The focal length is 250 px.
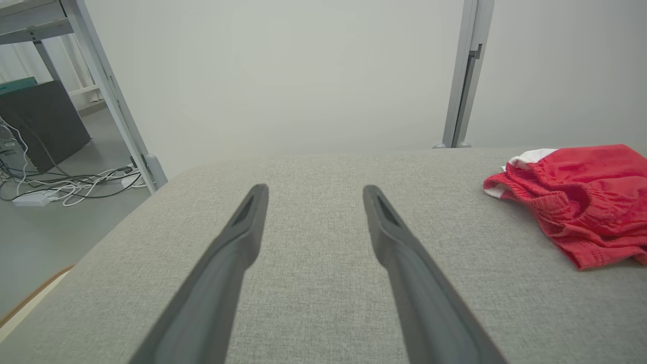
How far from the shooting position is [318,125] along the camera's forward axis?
736 millimetres

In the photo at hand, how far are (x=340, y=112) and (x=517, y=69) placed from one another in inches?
18.08

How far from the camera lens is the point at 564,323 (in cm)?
17.1

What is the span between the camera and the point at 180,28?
62.8cm

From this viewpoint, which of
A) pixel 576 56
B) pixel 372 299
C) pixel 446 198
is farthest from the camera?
pixel 576 56

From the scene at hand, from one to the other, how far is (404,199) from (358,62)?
458mm

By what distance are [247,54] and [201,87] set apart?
0.574 feet

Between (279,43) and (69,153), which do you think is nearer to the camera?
(279,43)

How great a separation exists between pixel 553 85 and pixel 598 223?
0.61m

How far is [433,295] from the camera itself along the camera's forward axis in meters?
0.06

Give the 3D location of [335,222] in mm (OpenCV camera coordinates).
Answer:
(15, 53, 285)

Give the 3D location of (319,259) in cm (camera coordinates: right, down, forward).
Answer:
(-0.3, 8.1, 24.4)

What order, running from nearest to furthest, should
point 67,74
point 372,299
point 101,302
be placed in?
point 372,299 < point 101,302 < point 67,74

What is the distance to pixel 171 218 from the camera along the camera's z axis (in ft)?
1.09

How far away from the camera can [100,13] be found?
62.1 cm

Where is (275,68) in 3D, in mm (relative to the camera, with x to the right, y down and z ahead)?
(-125, -290, 660)

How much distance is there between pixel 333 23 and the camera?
1.935 feet

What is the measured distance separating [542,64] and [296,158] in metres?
0.66

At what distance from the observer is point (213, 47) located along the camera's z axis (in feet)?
2.12

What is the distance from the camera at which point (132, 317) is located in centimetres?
21.2

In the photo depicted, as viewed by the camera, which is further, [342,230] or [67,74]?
[67,74]

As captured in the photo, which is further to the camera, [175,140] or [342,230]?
[175,140]

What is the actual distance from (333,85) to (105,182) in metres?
1.30
